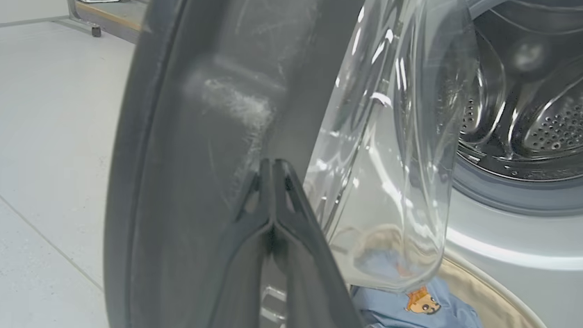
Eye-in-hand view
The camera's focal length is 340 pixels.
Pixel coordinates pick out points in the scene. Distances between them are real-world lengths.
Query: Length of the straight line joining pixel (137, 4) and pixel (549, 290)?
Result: My estimate is 191.4 cm.
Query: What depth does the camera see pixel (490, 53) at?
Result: Maybe 72.9 cm.
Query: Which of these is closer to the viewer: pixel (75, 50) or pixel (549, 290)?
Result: Pixel (549, 290).
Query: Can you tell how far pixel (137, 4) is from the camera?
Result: Approximately 165.6 cm.
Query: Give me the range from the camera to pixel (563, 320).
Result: 53.1 cm from the camera.
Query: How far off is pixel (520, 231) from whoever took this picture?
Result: Roughly 52.8 cm.
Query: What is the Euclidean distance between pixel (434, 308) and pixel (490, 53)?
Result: Roughly 55.6 cm.
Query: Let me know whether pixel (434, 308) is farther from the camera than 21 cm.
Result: yep
